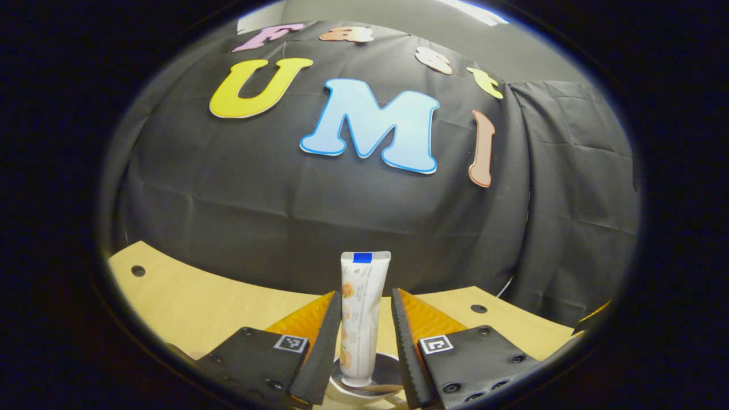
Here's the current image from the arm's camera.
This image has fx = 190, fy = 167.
- Does the spot at pixel <238, 226> appear closer to the camera than the spot at pixel <407, 81> in this picture?
- yes
- Estimate depth: the spot at pixel <352, 119>.
- 47 centimetres
- Please give distance of the spot at pixel <352, 119> from the spot at pixel <359, 205>.
- 29 centimetres
- Between the spot at pixel <384, 241> and the spot at pixel <510, 214>, which is at greater depth?
- the spot at pixel <510, 214>
- Depth of the spot at pixel <359, 205> from the viewer?
- 49 centimetres
- Distance of the spot at pixel <407, 81> relative to the spot at pixel <238, 226>?
- 79 centimetres
- Estimate depth: the spot at pixel <422, 206>.
- 55 centimetres
